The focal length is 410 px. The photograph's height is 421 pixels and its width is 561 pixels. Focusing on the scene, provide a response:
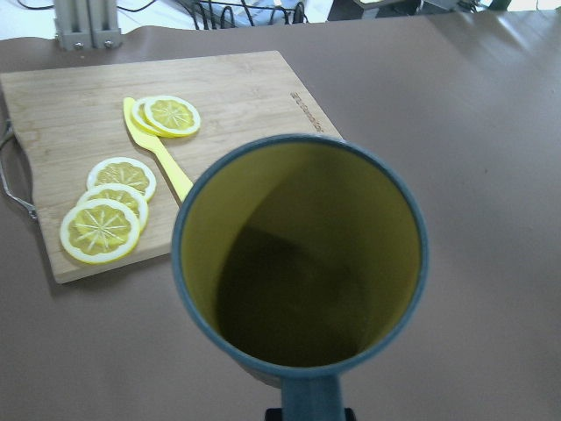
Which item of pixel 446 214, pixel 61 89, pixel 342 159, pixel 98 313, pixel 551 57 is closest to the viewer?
pixel 342 159

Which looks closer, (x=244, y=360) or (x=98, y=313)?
(x=244, y=360)

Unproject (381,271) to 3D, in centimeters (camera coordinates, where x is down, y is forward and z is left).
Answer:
(2.2, 14.9, -3.7)

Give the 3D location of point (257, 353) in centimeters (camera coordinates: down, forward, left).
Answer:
(6.0, 17.4, 1.0)

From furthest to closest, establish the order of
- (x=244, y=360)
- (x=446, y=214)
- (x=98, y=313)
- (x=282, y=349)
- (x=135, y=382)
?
1. (x=446, y=214)
2. (x=98, y=313)
3. (x=135, y=382)
4. (x=282, y=349)
5. (x=244, y=360)

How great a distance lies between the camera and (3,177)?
0.342 metres

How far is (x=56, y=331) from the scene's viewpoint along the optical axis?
28.9cm

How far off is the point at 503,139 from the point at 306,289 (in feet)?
1.625

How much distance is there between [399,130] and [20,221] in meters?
0.422

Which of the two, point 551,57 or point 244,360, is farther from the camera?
point 551,57

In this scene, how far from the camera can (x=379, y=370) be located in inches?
12.89

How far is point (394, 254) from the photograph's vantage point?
0.136 m

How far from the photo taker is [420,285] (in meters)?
0.108

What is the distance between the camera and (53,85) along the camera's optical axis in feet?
1.318

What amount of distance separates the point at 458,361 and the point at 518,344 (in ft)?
0.235

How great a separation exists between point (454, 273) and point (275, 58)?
333mm

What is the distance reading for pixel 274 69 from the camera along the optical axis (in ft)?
1.647

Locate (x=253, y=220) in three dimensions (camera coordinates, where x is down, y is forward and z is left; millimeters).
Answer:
(3, 162, 11)

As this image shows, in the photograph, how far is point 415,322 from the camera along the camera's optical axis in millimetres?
361

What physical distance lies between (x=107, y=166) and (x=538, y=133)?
579 millimetres

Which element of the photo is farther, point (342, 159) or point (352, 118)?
point (352, 118)

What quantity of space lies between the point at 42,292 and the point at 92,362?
0.067m

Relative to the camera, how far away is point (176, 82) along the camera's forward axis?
0.446 meters
